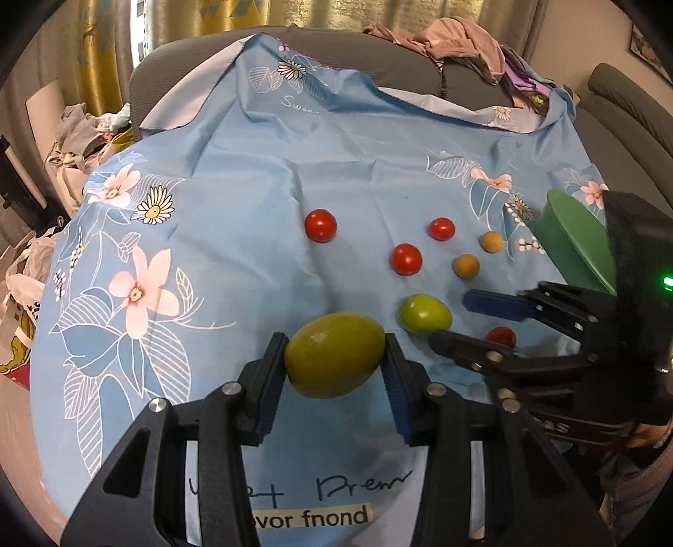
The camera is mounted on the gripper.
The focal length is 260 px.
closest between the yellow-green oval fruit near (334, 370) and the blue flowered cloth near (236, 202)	the yellow-green oval fruit
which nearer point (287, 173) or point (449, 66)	point (287, 173)
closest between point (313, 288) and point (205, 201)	point (313, 288)
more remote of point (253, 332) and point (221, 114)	point (221, 114)
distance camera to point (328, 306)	6.7 inches
